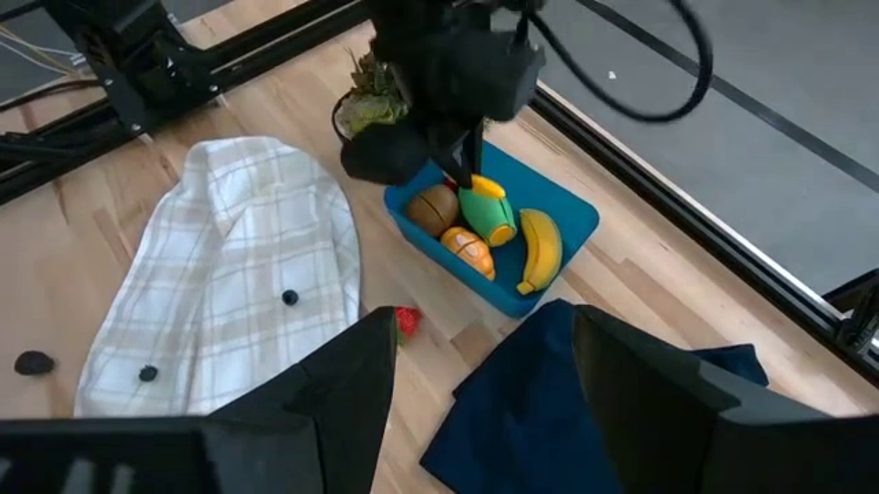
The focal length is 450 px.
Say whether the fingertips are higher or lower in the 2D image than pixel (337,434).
Higher
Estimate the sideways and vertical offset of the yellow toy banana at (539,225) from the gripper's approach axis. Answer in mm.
82 right, 85 down
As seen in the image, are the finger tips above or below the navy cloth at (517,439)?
Above
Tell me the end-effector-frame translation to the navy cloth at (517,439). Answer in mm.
48 right, 236 down, 208 forward
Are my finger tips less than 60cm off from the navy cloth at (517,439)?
Yep
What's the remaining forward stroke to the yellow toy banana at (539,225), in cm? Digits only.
34.3
